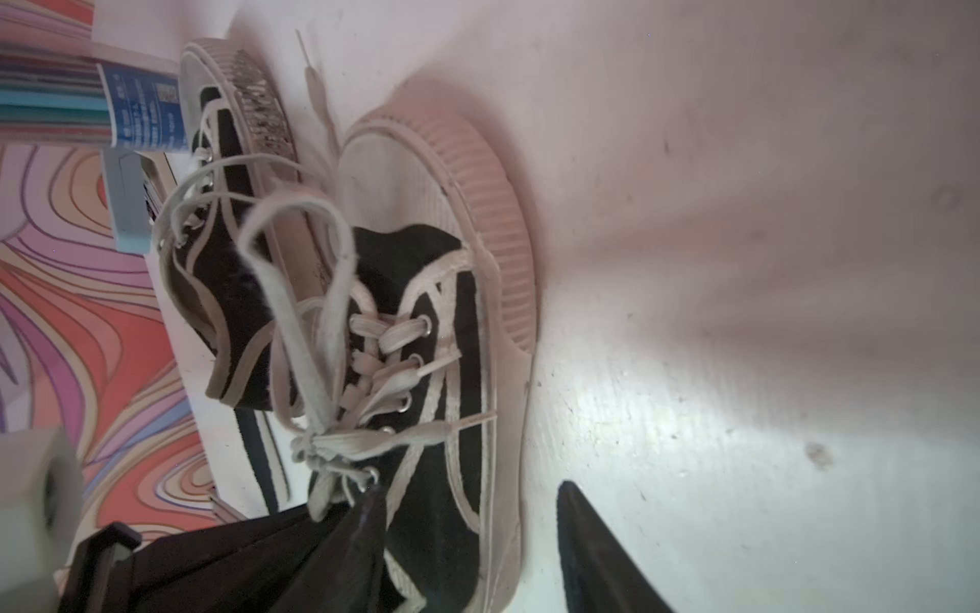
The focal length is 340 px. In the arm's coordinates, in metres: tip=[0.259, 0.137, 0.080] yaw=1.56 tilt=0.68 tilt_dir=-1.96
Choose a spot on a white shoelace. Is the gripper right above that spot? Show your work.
White shoelace: at (335, 441)
Where the gripper would land: (578, 396)
Offset right in the image: about -0.066 m
Offset up in the image: about -0.007 m
Image right, in the arm's axes = (cos(yaw), sin(yaw)) = (cos(1.56), sin(1.56)) = (0.011, 1.000)
Image up, in the arm's axes = (-sin(yaw), cos(yaw)) = (-1.000, 0.011)
Move = offset right * image right + offset up * image up = -0.066 * (0.011, 1.000) + (-0.007) * (-1.000, 0.011) = (0.006, -0.066) m
New position = tip + move = (0.259, 0.137) + (0.006, -0.066) = (0.265, 0.071) m
Distance to move = sqrt(0.006^2 + (-0.066)^2) = 0.066 m
Lined up (within 0.02 m)? 0.066 >= 0.02, so no
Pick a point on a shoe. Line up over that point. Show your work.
Shoe: at (406, 354)
Where the gripper would land: (578, 396)
Offset right in the image: about -0.058 m
Offset up in the image: about 0.018 m
Image right, in the arm's axes = (cos(yaw), sin(yaw)) = (cos(1.56), sin(1.56)) = (0.011, 1.000)
Image up, in the arm's axes = (-sin(yaw), cos(yaw)) = (-1.000, 0.011)
Move = offset right * image right + offset up * image up = -0.058 * (0.011, 1.000) + 0.018 * (-1.000, 0.011) = (-0.019, -0.058) m
New position = tip + move = (0.259, 0.137) + (-0.019, -0.058) = (0.240, 0.079) m
Distance to move = sqrt((-0.019)^2 + (-0.058)^2) = 0.061 m
Lined up to begin with (within 0.02 m)? 0.061 >= 0.02, so no
